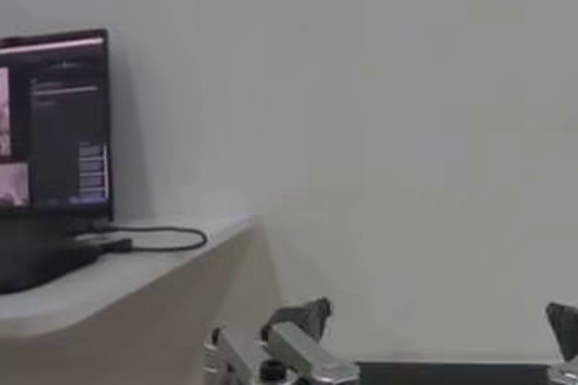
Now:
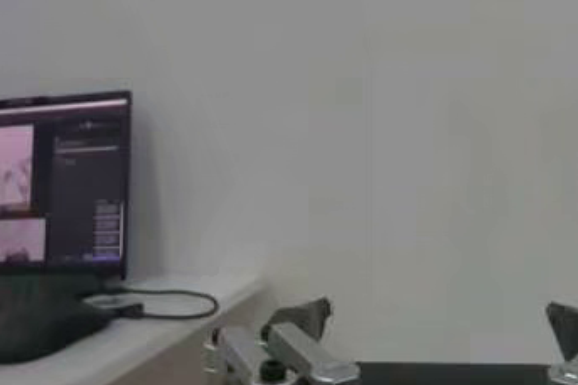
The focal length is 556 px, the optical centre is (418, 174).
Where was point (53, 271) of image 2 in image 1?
[39, 215]
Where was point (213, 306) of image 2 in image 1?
[202, 239]
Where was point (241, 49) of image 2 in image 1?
out of view
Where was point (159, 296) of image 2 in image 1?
[147, 233]
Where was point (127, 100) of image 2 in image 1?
[103, 39]
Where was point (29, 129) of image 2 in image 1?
[3, 71]
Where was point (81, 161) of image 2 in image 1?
[59, 103]
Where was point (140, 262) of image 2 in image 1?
[127, 203]
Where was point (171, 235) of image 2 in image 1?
[157, 176]
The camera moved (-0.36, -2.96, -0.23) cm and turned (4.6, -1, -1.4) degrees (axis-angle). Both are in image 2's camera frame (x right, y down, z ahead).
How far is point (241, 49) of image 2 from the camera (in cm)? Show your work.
In image 1: out of view, so can't triangulate
Depth ≈ 74.9 cm
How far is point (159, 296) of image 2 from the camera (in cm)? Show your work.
In image 1: (147, 233)
Lens distortion: small
Corrected for the turn = (147, 233) rotated by (-4.6, 1, 1.4) degrees = (154, 271)
Shift in y = 271 − 296 = -25 px
Pixels from centre = 271 − 174 = 97 px
Depth = (focal length × move down − pixels from centre × move ahead) ÷ shift = (556 × (-2.96) − 97 × (-0.23)) ÷ (-25) = (-1645.76 − (-22.31)) ÷ (-25) = -1623.45 ÷ (-25) = 64.9 cm
